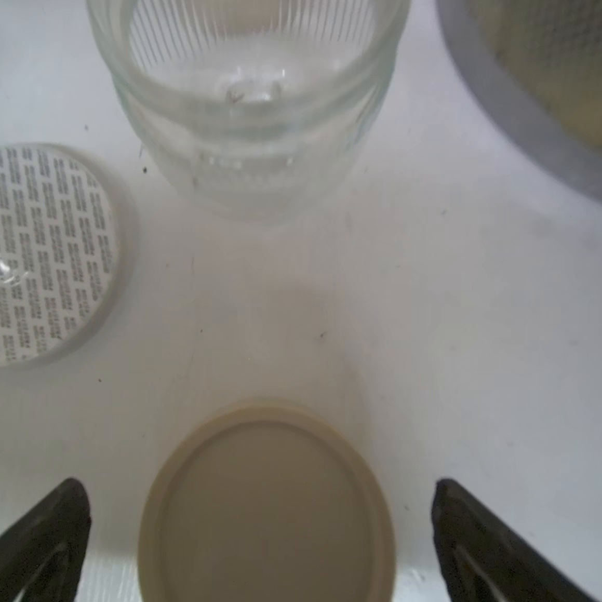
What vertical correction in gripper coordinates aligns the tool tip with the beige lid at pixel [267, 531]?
2.3 cm down
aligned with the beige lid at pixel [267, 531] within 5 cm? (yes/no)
yes
